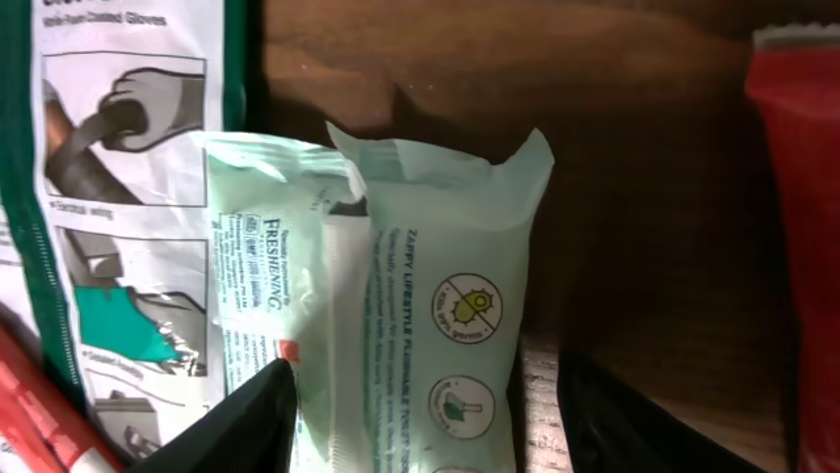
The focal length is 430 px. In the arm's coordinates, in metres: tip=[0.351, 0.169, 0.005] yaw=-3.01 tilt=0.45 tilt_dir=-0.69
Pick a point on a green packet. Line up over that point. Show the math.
Green packet: pixel (446, 302)
Going straight down, the gripper lands at: (415, 391)
Error right in the image ≈ 0.009 m
Error up in the image ≈ 0.022 m
Image right, in the arm's axes = (cos(yaw), sin(yaw)) = (cos(-3.01), sin(-3.01)) = (-0.991, -0.131)
Image up, in the arm's axes = (-sin(yaw), cos(yaw)) = (0.131, -0.991)
Move = error right * image right + error up * image up = 0.009 * (-0.991, -0.131) + 0.022 * (0.131, -0.991) = (-0.006, -0.023) m
Goal = tip + move = (0.351, 0.169) + (-0.006, -0.023) = (0.345, 0.146) m
Distance to move = sqrt((-0.006)^2 + (-0.023)^2) = 0.024 m
Already lined up (within 0.02 m)? 0.024 >= 0.02, so no
